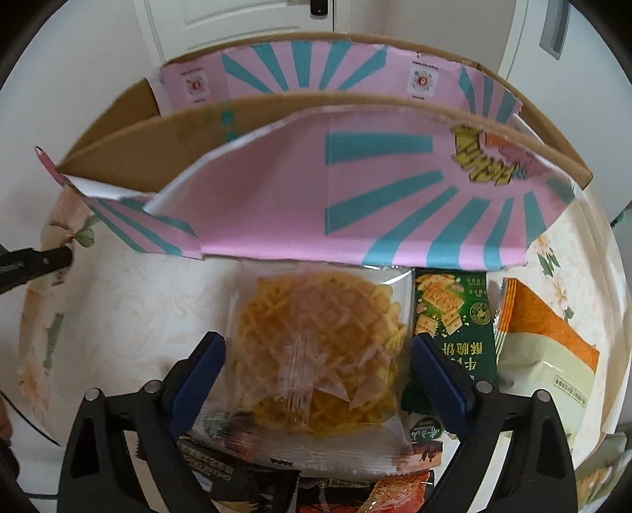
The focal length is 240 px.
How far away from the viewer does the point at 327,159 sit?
0.263ft

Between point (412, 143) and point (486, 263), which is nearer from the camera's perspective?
point (412, 143)

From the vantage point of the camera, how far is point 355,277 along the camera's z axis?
0.414 ft

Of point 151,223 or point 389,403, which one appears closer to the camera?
point 389,403

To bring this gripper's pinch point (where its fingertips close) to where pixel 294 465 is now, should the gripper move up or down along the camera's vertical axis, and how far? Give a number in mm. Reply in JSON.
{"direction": "down", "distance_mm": 66}

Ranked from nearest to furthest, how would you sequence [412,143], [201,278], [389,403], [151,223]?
1. [412,143]
2. [389,403]
3. [151,223]
4. [201,278]

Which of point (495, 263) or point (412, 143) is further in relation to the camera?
point (495, 263)

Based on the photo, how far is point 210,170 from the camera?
0.227 ft

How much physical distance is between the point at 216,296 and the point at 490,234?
0.169m

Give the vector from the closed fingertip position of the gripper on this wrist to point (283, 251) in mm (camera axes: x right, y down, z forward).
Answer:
(-20, -47, 7)

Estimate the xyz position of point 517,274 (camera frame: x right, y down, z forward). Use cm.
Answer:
(15.5, 0.4, 14.0)

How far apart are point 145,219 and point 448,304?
18.1 centimetres

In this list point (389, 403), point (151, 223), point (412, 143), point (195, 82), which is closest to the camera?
point (412, 143)

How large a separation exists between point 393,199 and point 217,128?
7.6 centimetres

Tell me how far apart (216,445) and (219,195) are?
126 millimetres

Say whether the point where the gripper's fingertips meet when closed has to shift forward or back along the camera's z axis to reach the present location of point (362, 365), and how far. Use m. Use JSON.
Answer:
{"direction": "back", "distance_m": 0.031}

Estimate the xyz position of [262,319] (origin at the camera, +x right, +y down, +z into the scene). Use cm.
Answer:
(-2.6, 2.3, 11.2)

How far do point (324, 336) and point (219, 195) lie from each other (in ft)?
0.249

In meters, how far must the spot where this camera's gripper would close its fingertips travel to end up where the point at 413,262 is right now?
0.069

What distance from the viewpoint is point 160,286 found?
5.66 inches

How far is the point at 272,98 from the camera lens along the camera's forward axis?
0.195 ft

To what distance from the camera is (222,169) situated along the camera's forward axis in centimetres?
7.2

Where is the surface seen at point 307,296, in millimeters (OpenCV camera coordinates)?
(-5, 13, 117)

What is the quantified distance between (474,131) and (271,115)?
6.9cm

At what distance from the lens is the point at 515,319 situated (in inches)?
4.02

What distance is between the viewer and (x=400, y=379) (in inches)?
3.87

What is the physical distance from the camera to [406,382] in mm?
98
